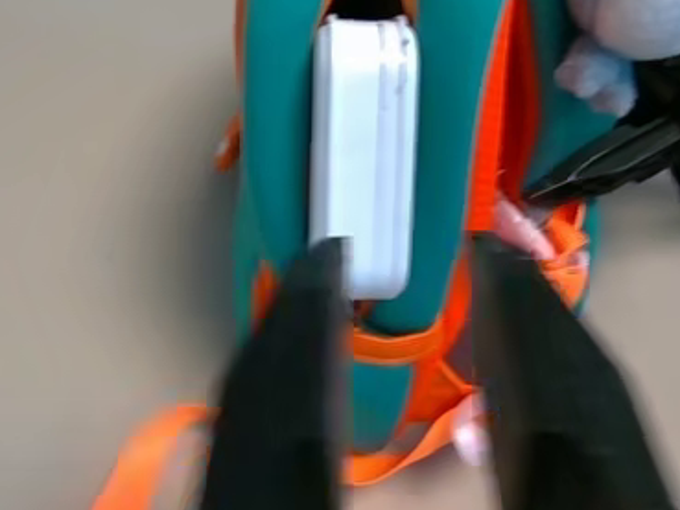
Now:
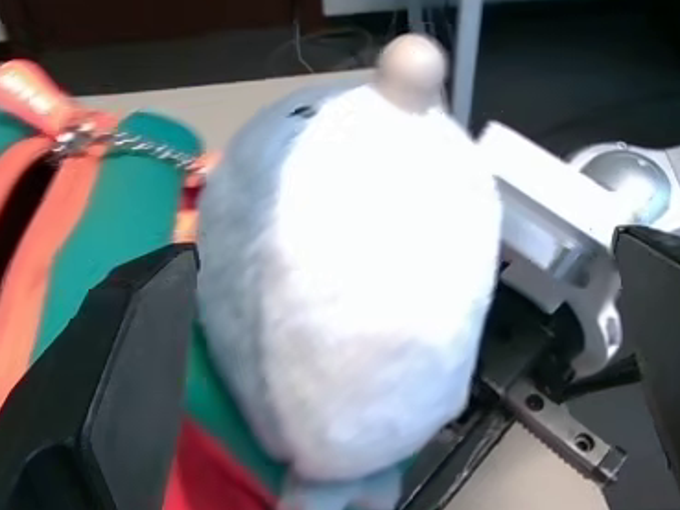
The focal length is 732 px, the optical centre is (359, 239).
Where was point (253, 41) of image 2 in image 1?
out of view
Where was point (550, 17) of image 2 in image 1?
out of view
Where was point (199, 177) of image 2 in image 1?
out of view
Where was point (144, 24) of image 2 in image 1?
out of view
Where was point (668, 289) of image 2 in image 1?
on the gripper
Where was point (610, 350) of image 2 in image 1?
out of view
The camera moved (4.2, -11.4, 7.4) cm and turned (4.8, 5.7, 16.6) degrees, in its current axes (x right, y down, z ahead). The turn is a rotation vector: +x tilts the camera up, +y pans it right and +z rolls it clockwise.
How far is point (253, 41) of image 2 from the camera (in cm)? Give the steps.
In image 1: out of view, so can't triangulate
Depth by eye ≈ 229.5 cm
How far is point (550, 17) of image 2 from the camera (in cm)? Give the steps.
In image 1: out of view, so can't triangulate
Depth by eye ≈ 232.5 cm
